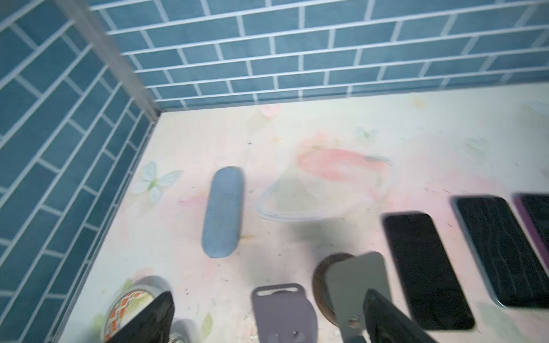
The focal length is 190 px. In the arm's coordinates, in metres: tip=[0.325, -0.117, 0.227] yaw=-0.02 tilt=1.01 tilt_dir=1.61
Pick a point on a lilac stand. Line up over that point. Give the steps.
Lilac stand: pixel (284, 314)
Where the gripper would land: (277, 306)
Error right in the image: about 0.005 m
Error up in the image: about -0.007 m
Image right, in the arm's axes = (cos(yaw), sin(yaw)) = (cos(-0.02), sin(-0.02)) = (1.000, -0.020)
Image up, in the arm's axes = (-sin(yaw), cos(yaw)) = (0.020, 1.000)
Move = error right * image right + error up * image up = 0.005 * (1.000, -0.020) + (-0.007) * (0.020, 1.000) = (0.005, -0.007) m
Goal = tip + move = (0.325, -0.117) + (0.005, -0.007) = (0.330, -0.124) m
Length of the move = sqrt(0.005^2 + (-0.007)^2) = 0.009 m
Already lined up (within 0.02 m)? 0.009 < 0.02, so yes
